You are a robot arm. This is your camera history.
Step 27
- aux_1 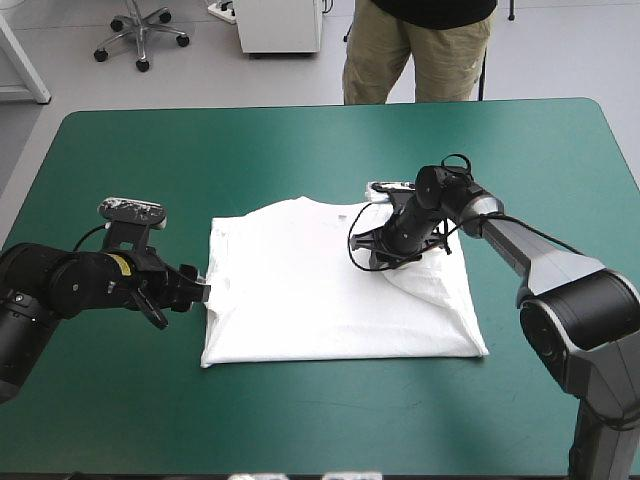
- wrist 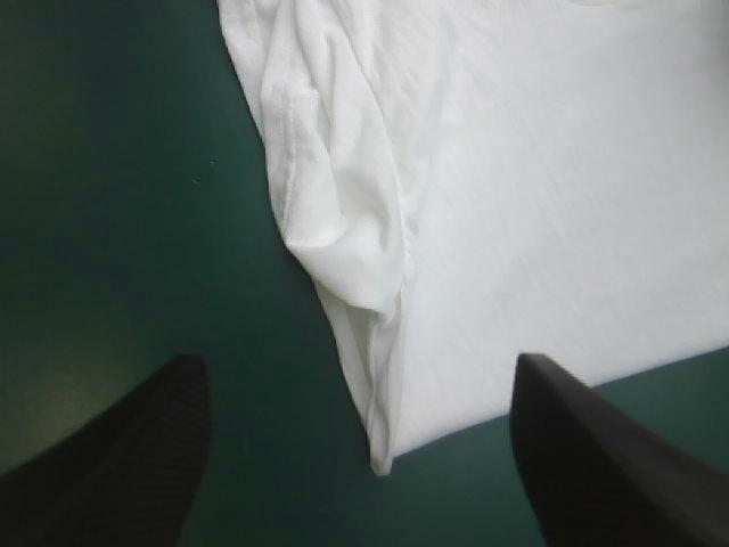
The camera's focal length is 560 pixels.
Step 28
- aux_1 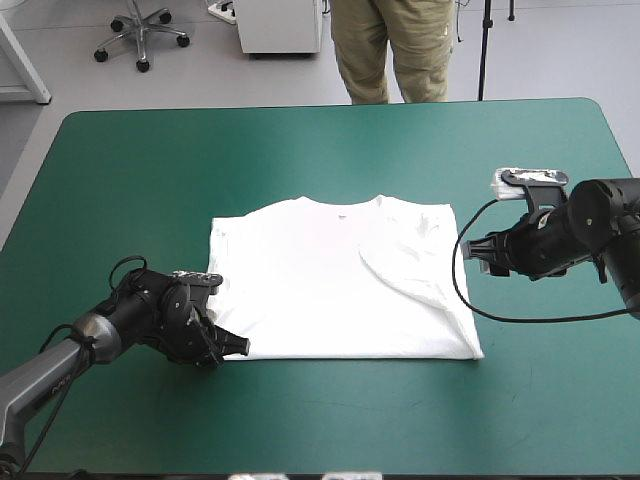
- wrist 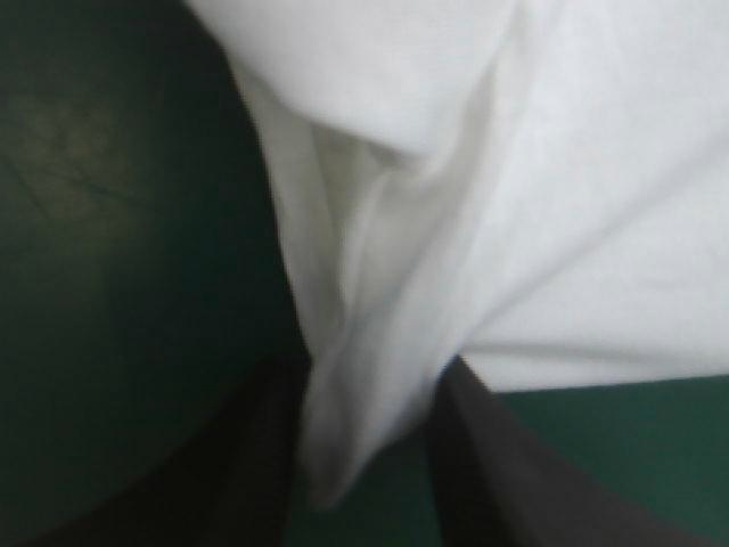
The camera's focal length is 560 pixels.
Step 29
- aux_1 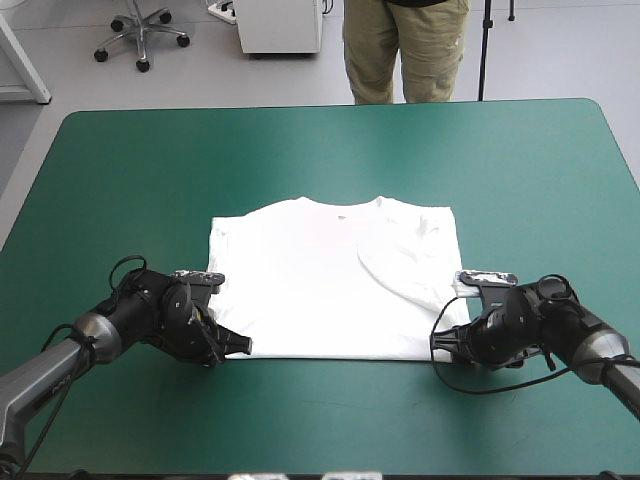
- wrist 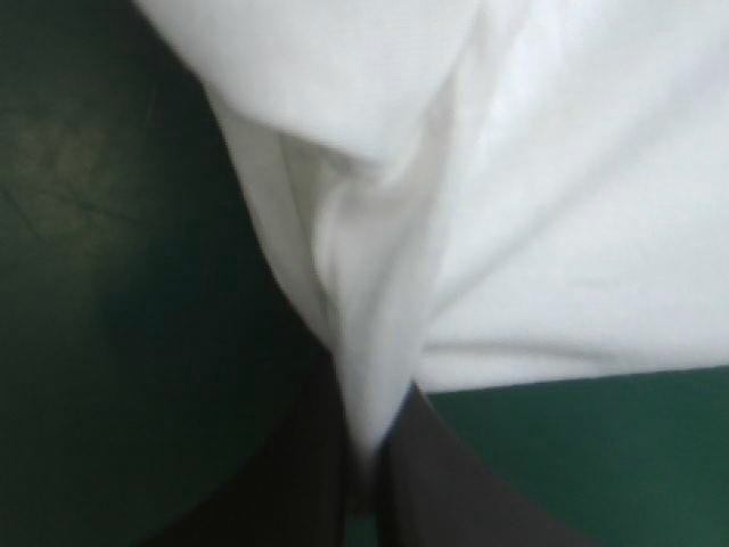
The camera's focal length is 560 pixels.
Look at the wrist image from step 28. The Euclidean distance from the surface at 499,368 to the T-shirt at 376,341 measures 0.031 m.
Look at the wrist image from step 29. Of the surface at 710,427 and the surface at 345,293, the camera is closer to the surface at 345,293.
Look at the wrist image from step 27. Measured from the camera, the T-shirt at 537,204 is 0.309 m away.
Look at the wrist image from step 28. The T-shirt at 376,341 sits 0.106 m from the camera.
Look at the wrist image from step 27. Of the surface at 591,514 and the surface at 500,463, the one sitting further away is the surface at 500,463.
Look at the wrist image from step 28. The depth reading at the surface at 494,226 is 0.109 m.
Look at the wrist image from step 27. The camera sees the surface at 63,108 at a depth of 0.299 m.
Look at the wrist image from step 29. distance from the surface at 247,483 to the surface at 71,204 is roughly 0.064 m
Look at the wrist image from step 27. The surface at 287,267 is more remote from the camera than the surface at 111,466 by 0.219 m.
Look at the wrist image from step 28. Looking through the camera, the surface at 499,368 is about 0.119 m away.
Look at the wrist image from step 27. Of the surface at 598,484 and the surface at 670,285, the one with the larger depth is the surface at 670,285.
